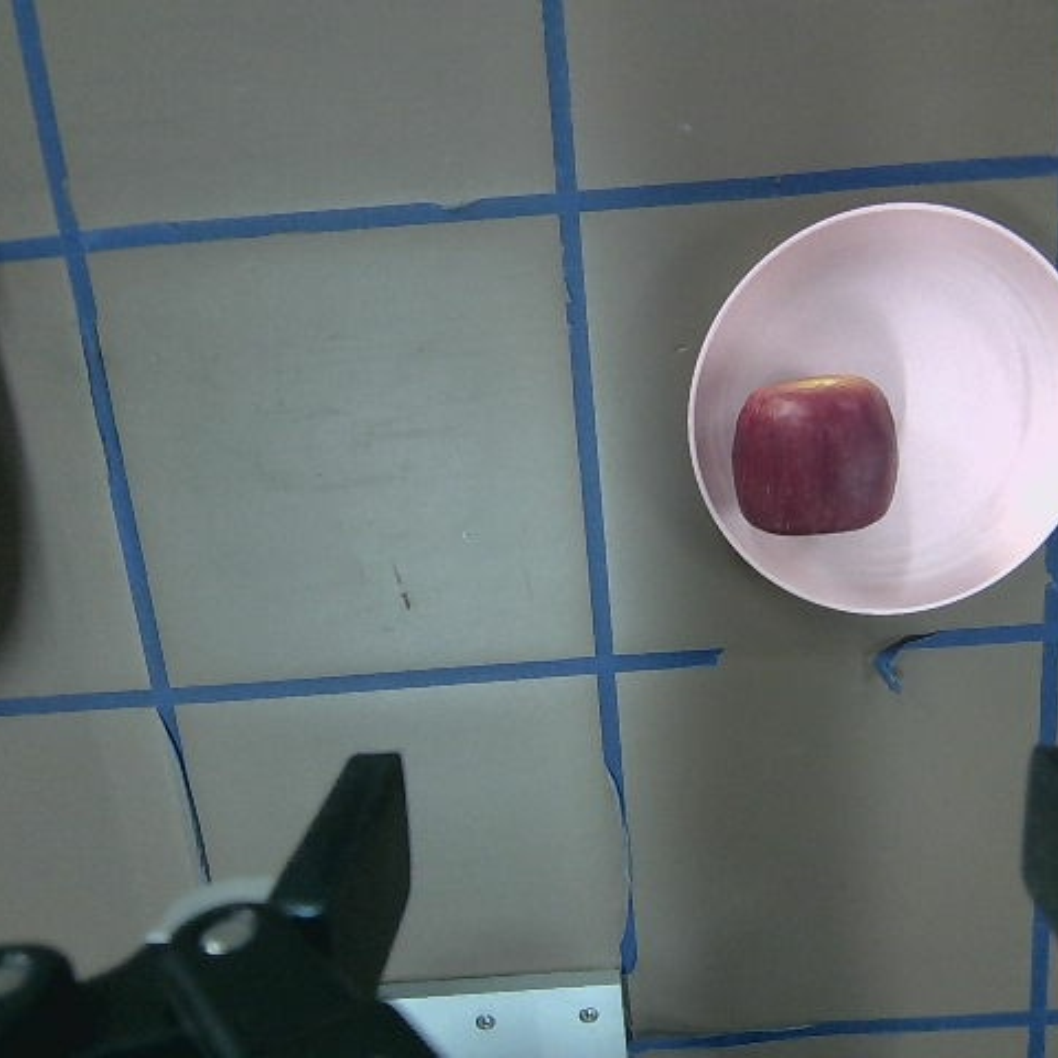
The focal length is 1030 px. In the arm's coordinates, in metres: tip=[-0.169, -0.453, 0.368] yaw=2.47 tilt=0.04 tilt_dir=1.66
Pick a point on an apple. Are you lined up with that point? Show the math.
Apple: pixel (814, 455)
Going straight down, the gripper lands at: (658, 431)
Offset right in the image ≈ 0.065 m
Offset up in the image ≈ 0.000 m
Image right, in the arm's axes = (cos(yaw), sin(yaw)) = (cos(2.47), sin(2.47)) = (-0.783, 0.622)
Image up, in the arm's axes = (-sin(yaw), cos(yaw)) = (-0.622, -0.783)
Move = offset right * image right + offset up * image up = 0.065 * (-0.783, 0.622) + 0.000 * (-0.622, -0.783) = (-0.051, 0.040) m
Target = tip + move = (-0.169, -0.453) + (-0.051, 0.040) = (-0.220, -0.413) m
Length of the move = sqrt((-0.051)^2 + 0.040^2) = 0.065 m
Lined up (within 0.02 m)? 0.065 >= 0.02, so no
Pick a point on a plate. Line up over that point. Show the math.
Plate: pixel (984, 400)
Going straight down, the gripper lands at: (658, 431)
Offset right in the image ≈ 0.160 m
Offset up in the image ≈ 0.014 m
Image right, in the arm's axes = (cos(yaw), sin(yaw)) = (cos(2.47), sin(2.47)) = (-0.783, 0.622)
Image up, in the arm's axes = (-sin(yaw), cos(yaw)) = (-0.622, -0.783)
Move = offset right * image right + offset up * image up = 0.160 * (-0.783, 0.622) + 0.014 * (-0.622, -0.783) = (-0.134, 0.089) m
Target = tip + move = (-0.169, -0.453) + (-0.134, 0.089) = (-0.303, -0.364) m
Length of the move = sqrt((-0.134)^2 + 0.089^2) = 0.161 m
Already lined up (within 0.02 m)? 0.161 >= 0.02, so no
